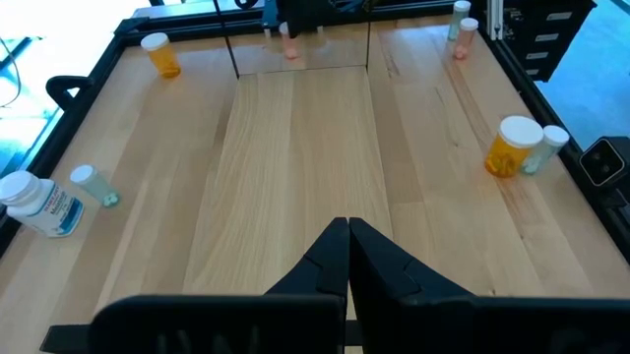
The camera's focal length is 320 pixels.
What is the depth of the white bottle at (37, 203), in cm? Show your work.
Actual span ≈ 5.7 cm
Opposite edges: (27, 225), (49, 180)
Span in the image = √((49 − 27)² + (225 − 180)²) = 50 px
Depth = focal length × actual span / span in the image = 320 × 5.7 / 50 = 36.5 cm
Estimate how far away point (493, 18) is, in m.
0.603
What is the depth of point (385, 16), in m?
0.648
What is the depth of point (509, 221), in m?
0.365
